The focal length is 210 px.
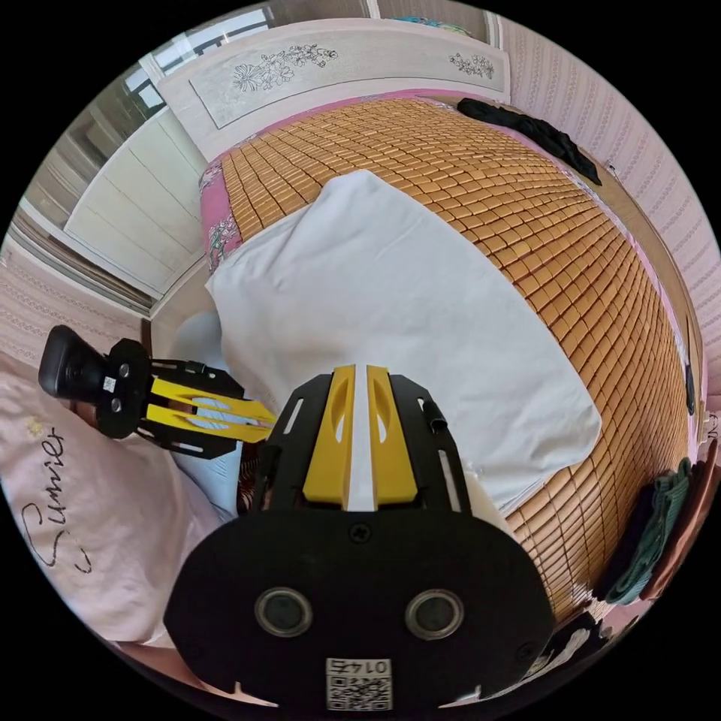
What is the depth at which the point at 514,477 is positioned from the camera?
0.157 meters

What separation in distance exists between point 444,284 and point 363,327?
0.097m

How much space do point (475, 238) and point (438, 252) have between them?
79 millimetres

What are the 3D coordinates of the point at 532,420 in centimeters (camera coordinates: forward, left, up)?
(16.5, -17.0, -5.3)

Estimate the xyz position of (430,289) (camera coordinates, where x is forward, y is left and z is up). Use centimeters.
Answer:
(20.2, -7.1, 7.9)

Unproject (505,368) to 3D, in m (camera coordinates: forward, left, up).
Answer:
(0.178, -0.140, -0.001)

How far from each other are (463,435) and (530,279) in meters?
0.223

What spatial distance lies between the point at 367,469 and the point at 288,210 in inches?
14.80

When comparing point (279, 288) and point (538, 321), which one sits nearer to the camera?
point (538, 321)

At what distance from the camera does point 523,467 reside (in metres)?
0.157

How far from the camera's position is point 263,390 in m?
0.218

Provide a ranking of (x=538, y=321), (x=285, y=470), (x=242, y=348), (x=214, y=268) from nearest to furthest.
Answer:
(x=285, y=470), (x=538, y=321), (x=242, y=348), (x=214, y=268)

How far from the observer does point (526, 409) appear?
6.62 inches

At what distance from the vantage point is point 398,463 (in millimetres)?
67

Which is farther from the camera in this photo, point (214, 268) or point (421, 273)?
point (214, 268)

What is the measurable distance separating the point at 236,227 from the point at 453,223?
35.6cm

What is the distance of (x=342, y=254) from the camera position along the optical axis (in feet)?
0.746

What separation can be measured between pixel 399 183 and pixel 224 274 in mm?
304

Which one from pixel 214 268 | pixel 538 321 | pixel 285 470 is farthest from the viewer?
pixel 214 268

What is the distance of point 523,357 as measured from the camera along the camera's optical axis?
17.6 centimetres

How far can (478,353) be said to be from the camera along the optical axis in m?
0.185

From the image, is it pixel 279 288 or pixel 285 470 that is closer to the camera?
pixel 285 470

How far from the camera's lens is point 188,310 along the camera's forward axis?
0.985 m
